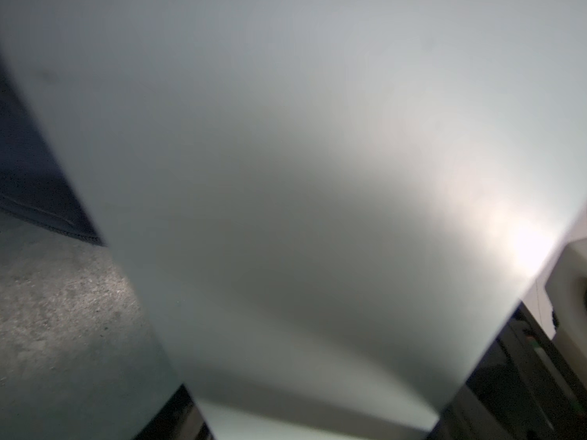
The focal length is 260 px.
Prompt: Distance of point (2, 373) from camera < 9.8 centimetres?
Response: no

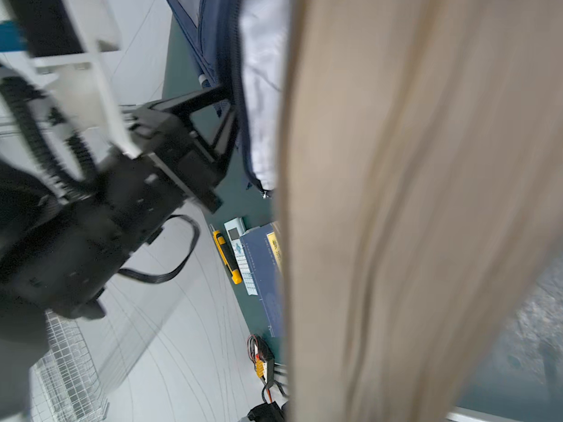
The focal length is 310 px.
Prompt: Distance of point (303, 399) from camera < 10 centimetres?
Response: yes

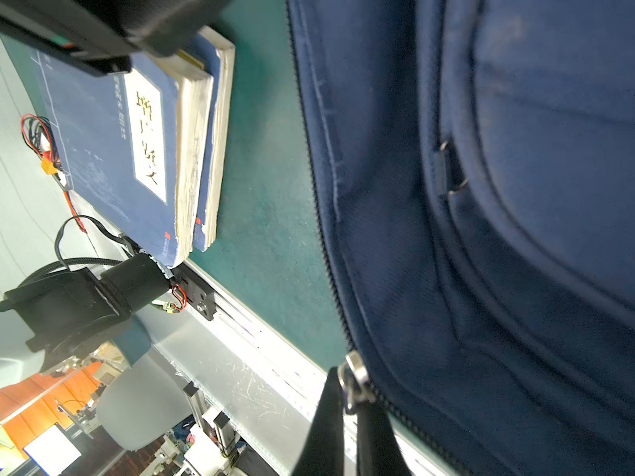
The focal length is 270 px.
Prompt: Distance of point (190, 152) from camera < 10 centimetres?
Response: no

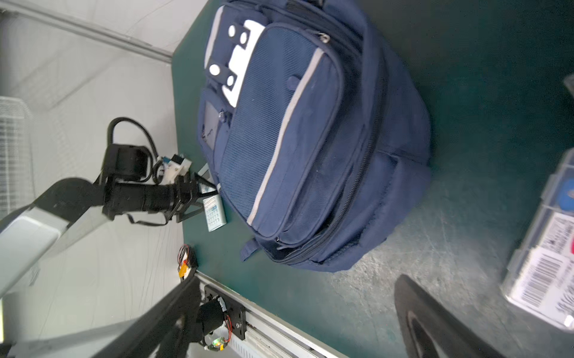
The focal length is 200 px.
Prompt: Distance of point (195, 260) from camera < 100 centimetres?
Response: yes

